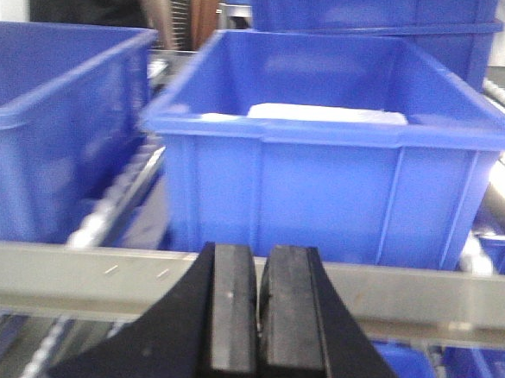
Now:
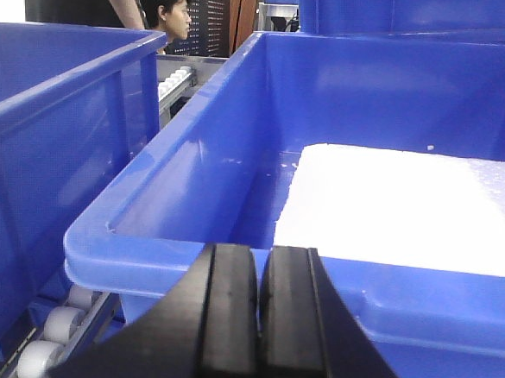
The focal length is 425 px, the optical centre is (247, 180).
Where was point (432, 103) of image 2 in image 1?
[342, 78]
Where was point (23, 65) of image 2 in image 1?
[51, 53]
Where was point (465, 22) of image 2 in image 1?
[361, 23]
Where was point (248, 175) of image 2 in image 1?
hidden
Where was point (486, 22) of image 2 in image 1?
[374, 22]
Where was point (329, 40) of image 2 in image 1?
[271, 35]
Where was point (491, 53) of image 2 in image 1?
[378, 43]
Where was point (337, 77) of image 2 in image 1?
[278, 61]
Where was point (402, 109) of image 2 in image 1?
[323, 82]
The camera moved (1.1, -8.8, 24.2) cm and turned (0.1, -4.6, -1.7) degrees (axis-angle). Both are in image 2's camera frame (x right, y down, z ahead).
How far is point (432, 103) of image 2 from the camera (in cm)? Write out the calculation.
Match in image 1: (342, 78)
Lens distortion: small
With the camera's turn undone = (342, 78) rotated by (-0.1, 4.6, 1.7) degrees = (382, 80)
Shift in x = 382 - 432 = -50 px
Pixels from centre = 382 - 247 = 135 px
Depth = (focal length * move right - pixels from centre * move ahead) / shift = (425 * 1.1 - 135 * 24.2) / (-50) = (467.5 - 3267) / (-50) = -2799.5 / (-50) = 56.0 cm
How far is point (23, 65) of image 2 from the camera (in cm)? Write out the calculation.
Match in image 1: (51, 53)
Lens distortion: small
With the camera's turn undone = (51, 53) rotated by (-0.1, 4.6, 1.7) degrees = (95, 53)
Shift in x = 95 - 23 = 72 px
Pixels from centre = 95 - 247 = -152 px
Depth = (focal length * move right - pixels from centre * move ahead) / shift = (425 * 1.1 - (-152) * 24.2) / 72 = (467.5 - (-3678.4)) / 72 = 4145.9 / 72 = 57.6 cm
